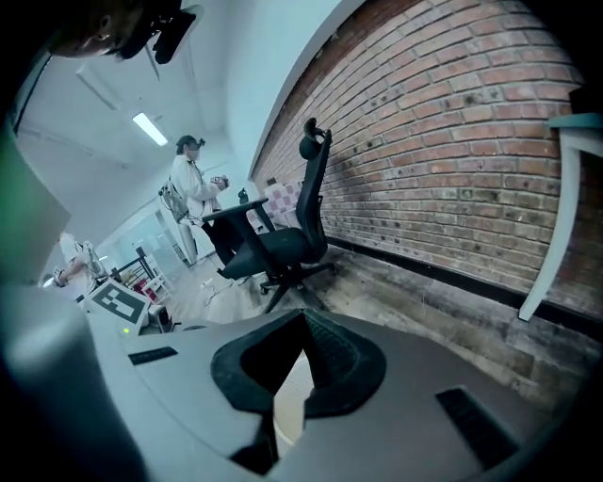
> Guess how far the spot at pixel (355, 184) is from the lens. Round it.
87 centimetres, roughly.
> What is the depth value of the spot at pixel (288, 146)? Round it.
Estimated at 129 centimetres.
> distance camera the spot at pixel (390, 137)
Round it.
52 centimetres, roughly.
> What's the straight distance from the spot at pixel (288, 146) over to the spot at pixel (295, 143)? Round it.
I get 14 centimetres.
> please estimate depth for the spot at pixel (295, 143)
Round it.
Close to 118 centimetres.
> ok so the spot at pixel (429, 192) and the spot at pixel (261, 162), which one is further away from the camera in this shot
The spot at pixel (261, 162) is farther.
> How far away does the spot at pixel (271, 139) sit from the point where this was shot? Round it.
It's roughly 150 centimetres from the lens.
